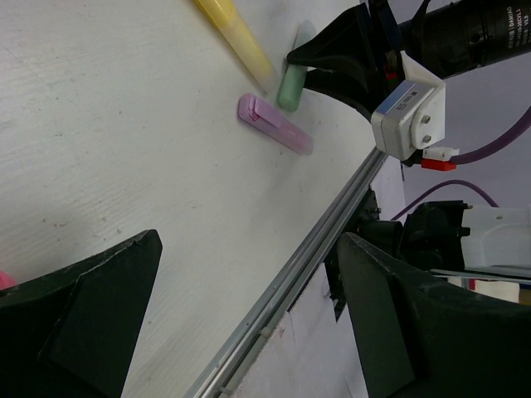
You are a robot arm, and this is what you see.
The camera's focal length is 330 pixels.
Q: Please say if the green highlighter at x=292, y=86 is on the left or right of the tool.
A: Hmm, right.
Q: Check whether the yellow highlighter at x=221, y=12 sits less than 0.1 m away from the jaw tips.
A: No.
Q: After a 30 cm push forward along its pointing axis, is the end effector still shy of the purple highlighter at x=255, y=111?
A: No.
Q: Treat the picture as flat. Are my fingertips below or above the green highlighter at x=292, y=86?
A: In the picture, the fingertips are below the green highlighter at x=292, y=86.
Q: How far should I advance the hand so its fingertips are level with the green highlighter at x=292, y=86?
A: About 8.8 in along the axis.
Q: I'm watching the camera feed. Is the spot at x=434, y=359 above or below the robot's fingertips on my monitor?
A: In the photo, the spot at x=434, y=359 is below the robot's fingertips.
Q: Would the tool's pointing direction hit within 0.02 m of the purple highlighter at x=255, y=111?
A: No.
